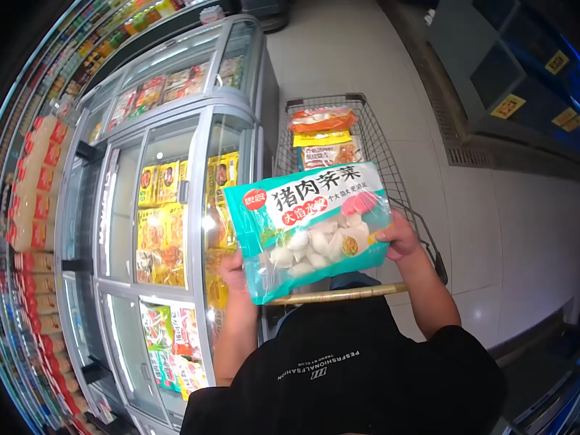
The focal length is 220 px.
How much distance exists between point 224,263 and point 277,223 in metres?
0.117

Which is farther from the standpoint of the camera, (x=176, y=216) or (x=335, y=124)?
(x=176, y=216)

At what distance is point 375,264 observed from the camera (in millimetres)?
373

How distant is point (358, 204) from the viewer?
360mm

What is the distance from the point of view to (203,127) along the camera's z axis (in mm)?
748

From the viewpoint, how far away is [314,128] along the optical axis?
0.860m

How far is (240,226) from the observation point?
15.24 inches

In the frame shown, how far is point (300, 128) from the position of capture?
862mm

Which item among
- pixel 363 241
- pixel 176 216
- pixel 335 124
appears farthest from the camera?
pixel 176 216

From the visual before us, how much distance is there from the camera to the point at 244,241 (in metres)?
0.372

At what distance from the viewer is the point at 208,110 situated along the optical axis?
0.751m

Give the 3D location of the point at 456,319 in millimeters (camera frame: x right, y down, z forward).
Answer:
(333, 204, 319)

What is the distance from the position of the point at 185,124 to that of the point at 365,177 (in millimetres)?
779

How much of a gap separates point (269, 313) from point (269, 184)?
5.039 feet

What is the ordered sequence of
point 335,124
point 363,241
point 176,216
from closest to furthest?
point 363,241, point 335,124, point 176,216

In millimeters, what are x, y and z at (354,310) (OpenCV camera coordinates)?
(166, 242, 528)

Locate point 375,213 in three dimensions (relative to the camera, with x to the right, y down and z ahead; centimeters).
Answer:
(14.5, -0.7, 36.0)

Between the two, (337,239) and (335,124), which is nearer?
(337,239)

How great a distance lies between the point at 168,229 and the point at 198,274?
497 millimetres

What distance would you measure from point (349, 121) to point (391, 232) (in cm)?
61.5

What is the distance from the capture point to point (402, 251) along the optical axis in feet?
1.197

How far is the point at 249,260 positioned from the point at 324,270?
0.126 m
